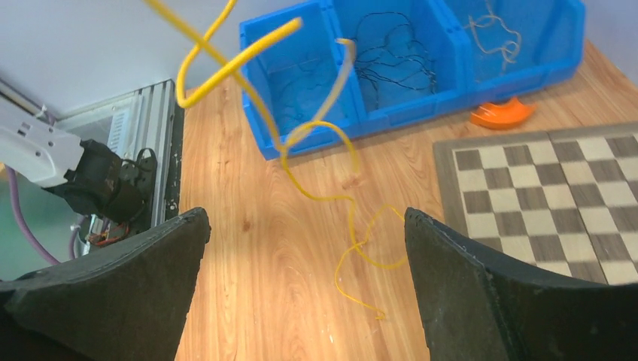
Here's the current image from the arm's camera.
With respect to the fingers, the chequered wooden chessboard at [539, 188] is located on the right.
The axial distance from the jaws to the chequered wooden chessboard is 15.8 cm.
